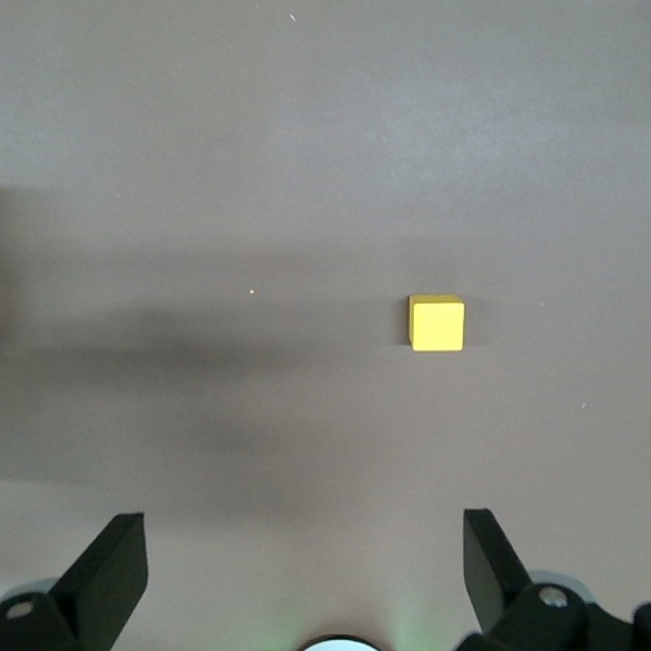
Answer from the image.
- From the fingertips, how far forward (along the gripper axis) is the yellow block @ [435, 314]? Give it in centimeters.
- It's 37 cm.
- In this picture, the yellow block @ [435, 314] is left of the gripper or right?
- Hmm, right.
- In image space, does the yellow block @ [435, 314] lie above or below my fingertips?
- In the frame, the yellow block @ [435, 314] is above the fingertips.
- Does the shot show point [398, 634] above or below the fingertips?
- Point [398, 634] appears below the fingertips in the shot.
